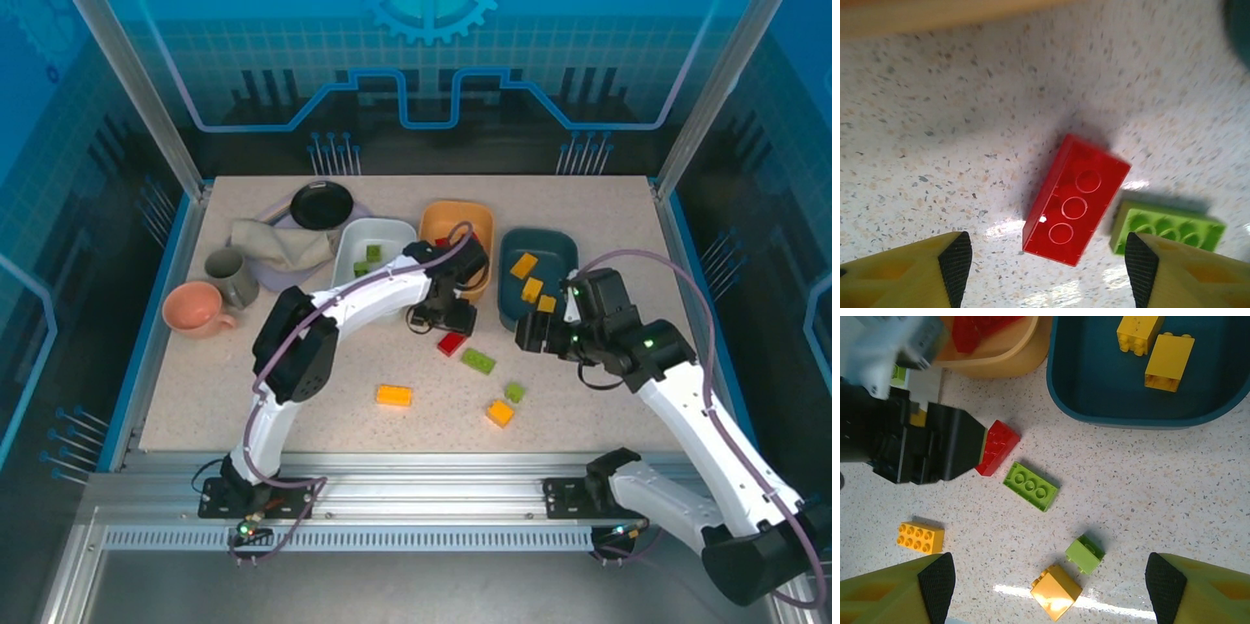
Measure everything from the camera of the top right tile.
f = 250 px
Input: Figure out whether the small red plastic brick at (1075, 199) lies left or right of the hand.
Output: Right, I think.
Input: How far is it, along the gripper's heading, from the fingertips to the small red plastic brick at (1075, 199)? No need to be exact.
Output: 3cm ahead.
